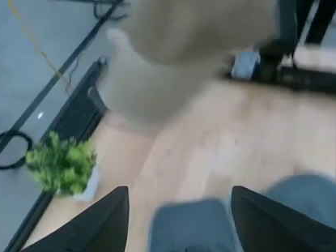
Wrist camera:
**70 centimetres forward along the gripper axis — would that still leave it short of the potted plant located at (62, 163)? (yes/no)**
No.

**Relative to the gripper, is the potted plant located at (62, 163) on the left? (yes/no)**
Yes.

